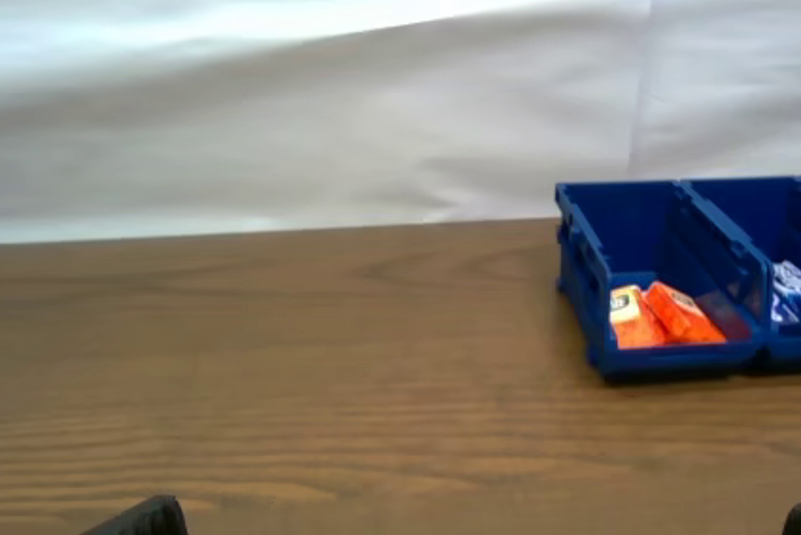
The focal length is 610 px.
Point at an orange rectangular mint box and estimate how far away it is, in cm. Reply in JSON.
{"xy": [679, 312], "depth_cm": 39.1}
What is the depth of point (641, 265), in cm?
50.2
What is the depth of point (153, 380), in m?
0.404
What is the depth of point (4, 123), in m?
0.531
